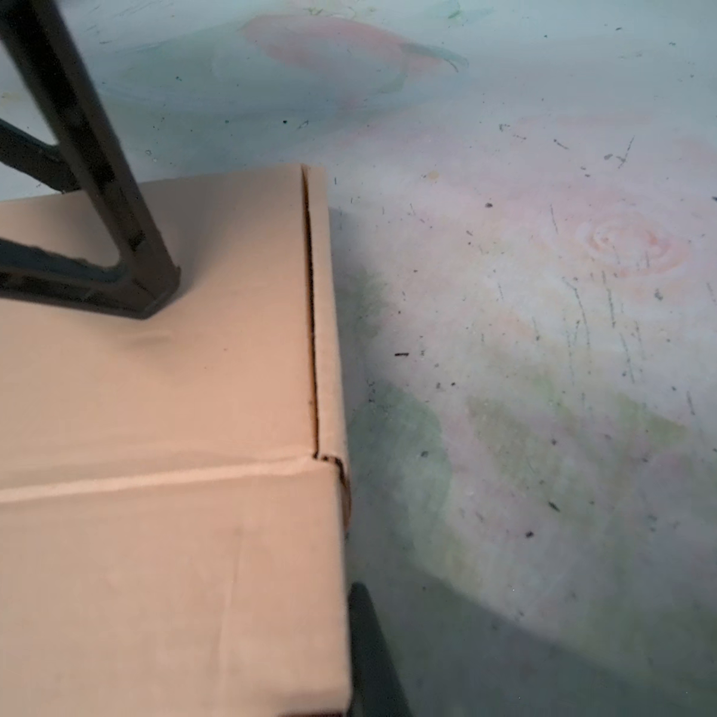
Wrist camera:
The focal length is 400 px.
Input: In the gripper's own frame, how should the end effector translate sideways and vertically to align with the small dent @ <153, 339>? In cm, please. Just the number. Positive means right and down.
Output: -4.7, -4.9
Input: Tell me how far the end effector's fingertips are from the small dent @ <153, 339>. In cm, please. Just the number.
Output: 7.5
